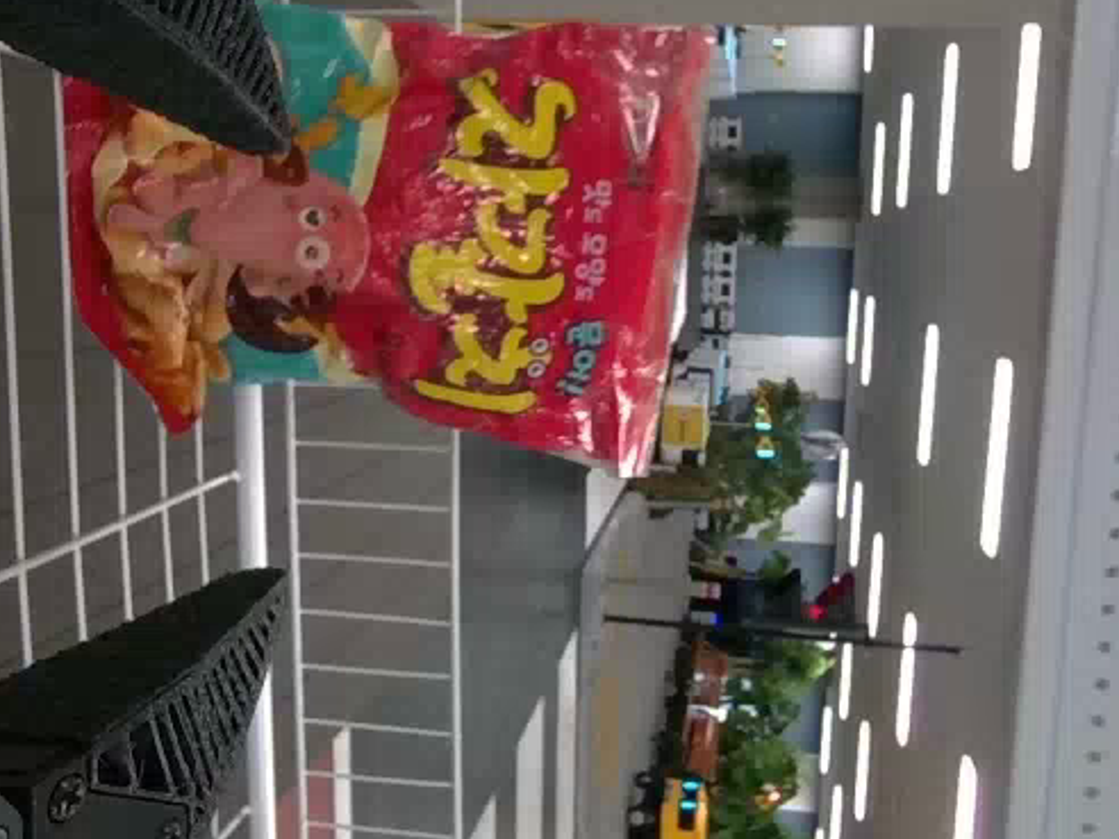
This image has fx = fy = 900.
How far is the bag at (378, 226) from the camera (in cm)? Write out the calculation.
True size ≈ 21.2 cm
Edges: (70, 198), (681, 254)
Size in the image = sqrt((681 - 70)^2 + (254 - 198)^2) = 614 px
Depth = focal length * true size / size in the image = 900 * 21.2 / 614 = 31.1 cm
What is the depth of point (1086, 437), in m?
0.354
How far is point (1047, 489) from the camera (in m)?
0.358
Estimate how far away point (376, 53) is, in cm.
30.4
